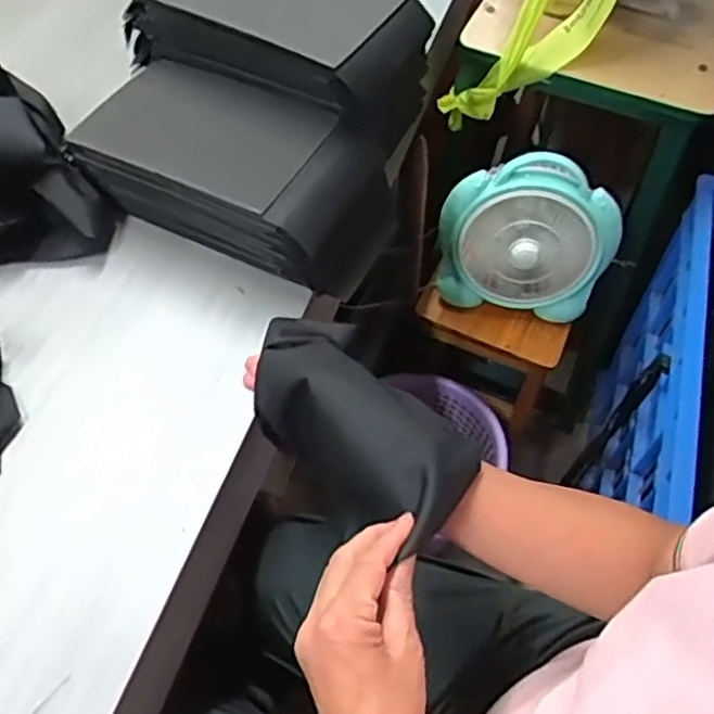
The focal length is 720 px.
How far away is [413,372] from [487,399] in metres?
0.126

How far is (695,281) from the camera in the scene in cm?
92.4

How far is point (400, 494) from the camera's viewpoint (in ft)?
1.492

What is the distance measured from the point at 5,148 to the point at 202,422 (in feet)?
0.983

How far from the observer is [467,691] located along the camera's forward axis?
0.570 m

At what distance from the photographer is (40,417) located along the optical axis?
0.615 m

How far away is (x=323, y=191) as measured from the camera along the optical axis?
682mm

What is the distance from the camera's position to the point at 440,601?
61.4 cm

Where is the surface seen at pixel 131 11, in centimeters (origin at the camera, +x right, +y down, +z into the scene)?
(-22.1, -33.9, 70.8)

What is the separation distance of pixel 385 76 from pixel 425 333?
1.666 feet

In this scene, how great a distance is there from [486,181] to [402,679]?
702mm

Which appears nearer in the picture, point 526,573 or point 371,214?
point 526,573

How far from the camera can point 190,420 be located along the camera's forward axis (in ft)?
2.121

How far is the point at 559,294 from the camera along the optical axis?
3.395 feet

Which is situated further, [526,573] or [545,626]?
[545,626]

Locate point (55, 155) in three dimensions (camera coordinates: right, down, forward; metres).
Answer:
(-0.286, -0.191, 0.686)

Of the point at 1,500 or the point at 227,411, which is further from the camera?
the point at 227,411

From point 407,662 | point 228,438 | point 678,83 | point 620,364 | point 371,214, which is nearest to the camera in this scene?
point 407,662

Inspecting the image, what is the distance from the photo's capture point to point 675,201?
109.0cm

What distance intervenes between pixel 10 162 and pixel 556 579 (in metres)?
0.576

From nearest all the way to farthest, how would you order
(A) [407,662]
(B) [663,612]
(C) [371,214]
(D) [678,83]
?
(B) [663,612], (A) [407,662], (C) [371,214], (D) [678,83]

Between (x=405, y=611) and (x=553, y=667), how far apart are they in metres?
0.191

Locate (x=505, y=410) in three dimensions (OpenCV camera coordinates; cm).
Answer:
(24.1, 8.7, 117.4)
